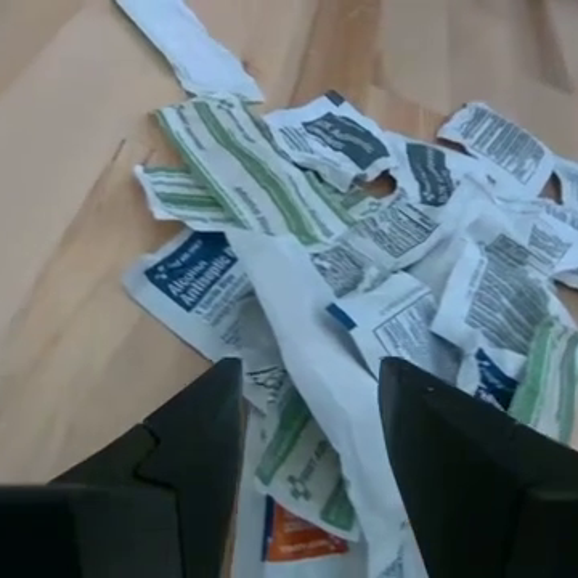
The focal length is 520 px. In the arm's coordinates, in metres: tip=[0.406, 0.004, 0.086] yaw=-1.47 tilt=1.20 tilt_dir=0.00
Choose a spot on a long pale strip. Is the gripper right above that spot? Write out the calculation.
Long pale strip: at (310, 321)
Going straight down, the gripper lands at: (275, 460)
Error right in the image ≈ 0.004 m
Error up in the image ≈ 0.032 m
Image right, in the arm's axes = (cos(yaw), sin(yaw)) = (cos(-1.47), sin(-1.47)) = (0.101, -0.995)
Image up, in the arm's axes = (-sin(yaw), cos(yaw)) = (0.995, 0.101)
Move = error right * image right + error up * image up = 0.004 * (0.101, -0.995) + 0.032 * (0.995, 0.101) = (0.032, -0.001) m
New position = tip + move = (0.406, 0.004) + (0.032, -0.001) = (0.438, 0.003) m
Length of the move = sqrt(0.032^2 + (-0.001)^2) = 0.032 m
Lined up (within 0.02 m)? 0.032 >= 0.02, so no
